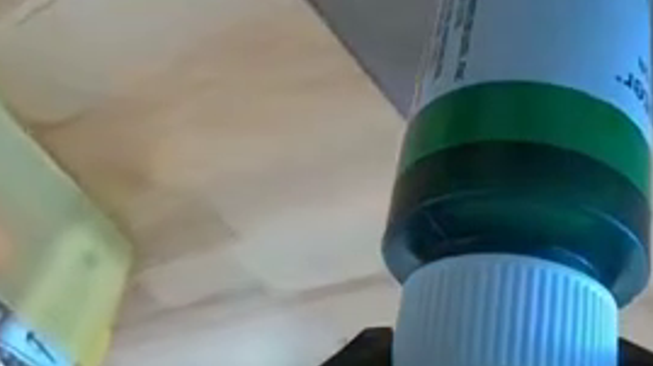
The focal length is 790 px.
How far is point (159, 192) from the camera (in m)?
0.345
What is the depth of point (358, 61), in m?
0.260
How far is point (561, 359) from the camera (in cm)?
8.4
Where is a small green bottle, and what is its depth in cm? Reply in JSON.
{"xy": [520, 216], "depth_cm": 9.0}
